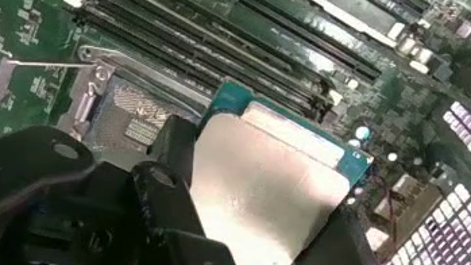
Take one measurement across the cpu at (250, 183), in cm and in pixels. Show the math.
Physical size: about 4.1 cm
Edges: (194, 151), (323, 225)
Size in pixels = sqrt((323 - 194)^2 + (225 - 151)^2) = 149 px
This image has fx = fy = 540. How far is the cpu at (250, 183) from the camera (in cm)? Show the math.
Distance = focal length * physical size / size in pixels = 540 * 4.1 / 149 = 14.9 cm
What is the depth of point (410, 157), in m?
0.327
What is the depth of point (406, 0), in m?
0.275
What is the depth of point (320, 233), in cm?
14.9
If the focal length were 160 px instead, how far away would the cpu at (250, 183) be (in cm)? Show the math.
Distance = focal length * physical size / size in pixels = 160 * 4.1 / 149 = 4.4 cm
